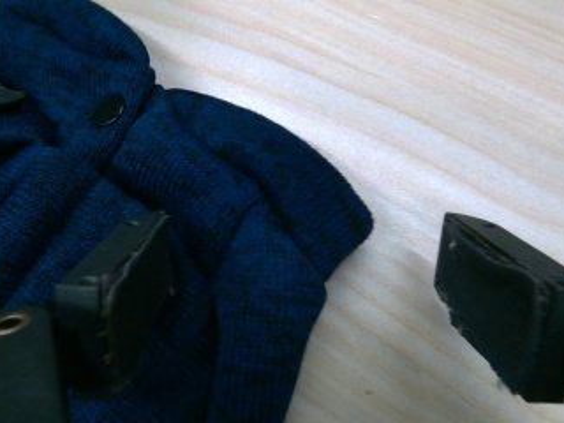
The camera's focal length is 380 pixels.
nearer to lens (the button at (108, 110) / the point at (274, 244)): the point at (274, 244)
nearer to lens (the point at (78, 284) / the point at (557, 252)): the point at (78, 284)
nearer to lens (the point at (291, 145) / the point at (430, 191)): the point at (291, 145)
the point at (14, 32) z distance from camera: 126 millimeters
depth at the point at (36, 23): 128 millimeters
